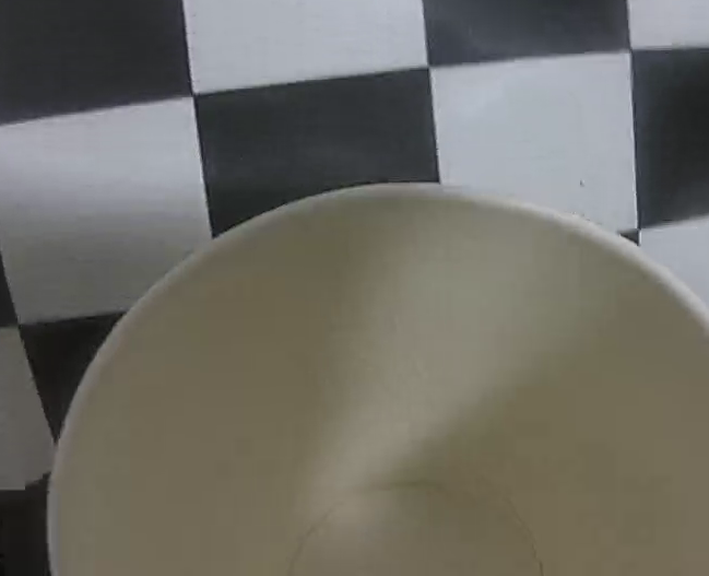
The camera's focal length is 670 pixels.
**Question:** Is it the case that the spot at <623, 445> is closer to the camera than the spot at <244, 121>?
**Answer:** yes

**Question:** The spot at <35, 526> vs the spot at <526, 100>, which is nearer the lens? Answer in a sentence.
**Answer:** Between the spot at <35, 526> and the spot at <526, 100>, the one closer to the camera is the spot at <35, 526>.

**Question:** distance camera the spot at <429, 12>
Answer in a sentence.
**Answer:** The camera sees the spot at <429, 12> at a depth of 0.107 m.

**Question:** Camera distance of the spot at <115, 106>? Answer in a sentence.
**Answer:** As far as I can tell, the spot at <115, 106> is 0.103 m from the camera.

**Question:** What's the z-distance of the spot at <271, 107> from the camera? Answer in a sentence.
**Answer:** The camera is separated from the spot at <271, 107> by 0.108 m.

